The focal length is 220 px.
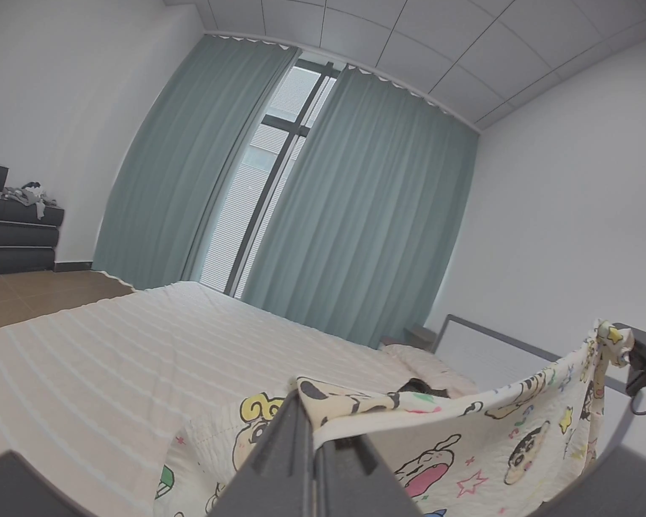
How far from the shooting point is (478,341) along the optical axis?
1246 millimetres

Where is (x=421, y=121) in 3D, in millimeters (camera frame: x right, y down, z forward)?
(1021, -1432, 1969)

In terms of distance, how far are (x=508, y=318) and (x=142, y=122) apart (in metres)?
3.516

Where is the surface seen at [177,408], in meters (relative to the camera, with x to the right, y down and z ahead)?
(-0.331, 0.335, 0.367)

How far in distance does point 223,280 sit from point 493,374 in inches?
84.36

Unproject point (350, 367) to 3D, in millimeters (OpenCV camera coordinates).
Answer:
(146, 555, 1032)

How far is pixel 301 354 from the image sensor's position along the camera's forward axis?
974mm

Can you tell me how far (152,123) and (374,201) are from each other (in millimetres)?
2318

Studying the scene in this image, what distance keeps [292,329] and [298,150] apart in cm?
155.8

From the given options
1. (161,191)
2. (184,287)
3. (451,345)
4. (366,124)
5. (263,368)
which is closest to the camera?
(263,368)

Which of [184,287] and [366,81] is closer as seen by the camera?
[184,287]

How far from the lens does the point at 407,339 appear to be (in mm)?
1930

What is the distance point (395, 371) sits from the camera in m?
1.163

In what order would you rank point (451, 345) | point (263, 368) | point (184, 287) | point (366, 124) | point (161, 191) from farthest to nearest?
point (366, 124) > point (161, 191) > point (451, 345) > point (184, 287) > point (263, 368)

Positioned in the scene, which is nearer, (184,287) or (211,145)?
(184,287)

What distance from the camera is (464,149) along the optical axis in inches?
79.49

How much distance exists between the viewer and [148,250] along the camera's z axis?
1640 mm

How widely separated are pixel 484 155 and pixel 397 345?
2.125 meters

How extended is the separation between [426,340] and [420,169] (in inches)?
62.08

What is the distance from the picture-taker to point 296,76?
1.948 meters

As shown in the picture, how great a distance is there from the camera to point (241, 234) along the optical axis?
184.9 centimetres

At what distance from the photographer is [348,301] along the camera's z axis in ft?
6.063

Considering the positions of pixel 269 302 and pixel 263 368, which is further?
pixel 269 302
